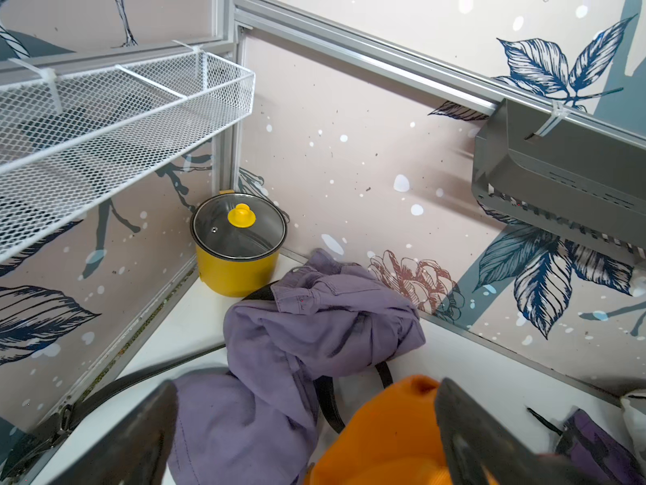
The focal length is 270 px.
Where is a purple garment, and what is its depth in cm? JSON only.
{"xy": [317, 319], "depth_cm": 43.0}
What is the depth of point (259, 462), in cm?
35.1
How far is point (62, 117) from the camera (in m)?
0.226
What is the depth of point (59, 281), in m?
0.335
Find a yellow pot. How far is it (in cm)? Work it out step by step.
Position in the image: (238, 268)
Endpoints: (216, 291), (250, 194)
Size in the image = sqrt((250 - 216)**2 + (291 - 194)**2) = 103 px
True size ~ 18.9 cm
Distance from the camera = focal length * true size / size in the image = 270 * 18.9 / 103 = 49.5 cm
